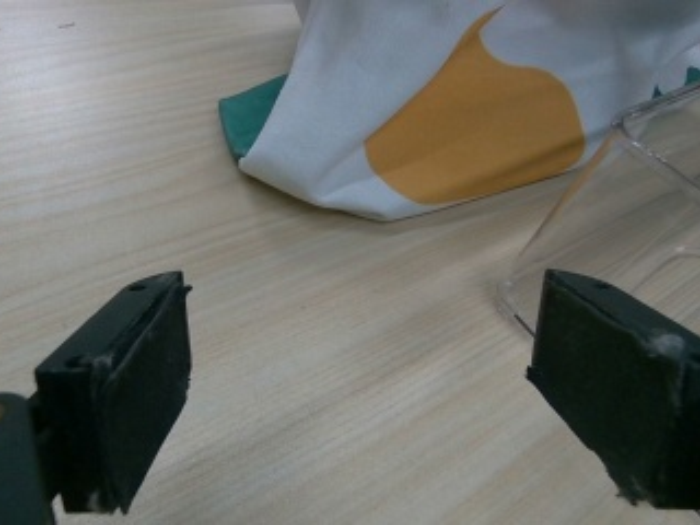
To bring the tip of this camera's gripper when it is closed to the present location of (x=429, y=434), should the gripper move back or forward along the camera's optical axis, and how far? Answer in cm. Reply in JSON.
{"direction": "forward", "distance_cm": 3.4}

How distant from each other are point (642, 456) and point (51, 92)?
247 mm

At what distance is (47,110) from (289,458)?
18.0 centimetres

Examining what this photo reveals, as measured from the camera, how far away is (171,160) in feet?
0.65

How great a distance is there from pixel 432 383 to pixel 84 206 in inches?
5.53

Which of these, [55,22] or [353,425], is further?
[55,22]

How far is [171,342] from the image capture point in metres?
0.09

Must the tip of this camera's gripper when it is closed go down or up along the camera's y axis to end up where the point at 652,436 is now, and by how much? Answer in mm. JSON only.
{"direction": "down", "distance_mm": 18}

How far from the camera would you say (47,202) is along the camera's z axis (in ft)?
0.55

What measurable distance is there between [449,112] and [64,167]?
0.508 ft

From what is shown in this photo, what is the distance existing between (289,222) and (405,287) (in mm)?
53

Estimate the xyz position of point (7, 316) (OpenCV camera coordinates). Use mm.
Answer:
(-104, 16, 139)

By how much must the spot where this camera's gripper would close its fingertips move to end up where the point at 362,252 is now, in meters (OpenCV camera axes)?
(0.001, -0.011, 0.075)

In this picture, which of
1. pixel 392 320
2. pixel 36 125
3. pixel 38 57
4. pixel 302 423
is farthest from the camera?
pixel 38 57

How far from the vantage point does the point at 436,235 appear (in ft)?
0.67

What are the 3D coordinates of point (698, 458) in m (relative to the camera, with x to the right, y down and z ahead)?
(0.049, 0.028, 0.069)

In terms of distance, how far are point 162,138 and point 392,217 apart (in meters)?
0.11

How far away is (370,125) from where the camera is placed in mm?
181

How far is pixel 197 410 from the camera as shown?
0.444ft

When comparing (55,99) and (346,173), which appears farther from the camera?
(55,99)

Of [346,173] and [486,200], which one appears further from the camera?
[486,200]

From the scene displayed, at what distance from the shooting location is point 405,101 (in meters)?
0.18

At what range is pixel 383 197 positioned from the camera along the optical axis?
0.620 ft

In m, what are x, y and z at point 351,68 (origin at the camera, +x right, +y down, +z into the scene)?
(0.000, -0.072, 0.176)

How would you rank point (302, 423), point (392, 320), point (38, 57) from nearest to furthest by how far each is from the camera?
1. point (302, 423)
2. point (392, 320)
3. point (38, 57)

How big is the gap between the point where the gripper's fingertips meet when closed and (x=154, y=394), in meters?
0.05

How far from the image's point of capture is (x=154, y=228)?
17.2cm
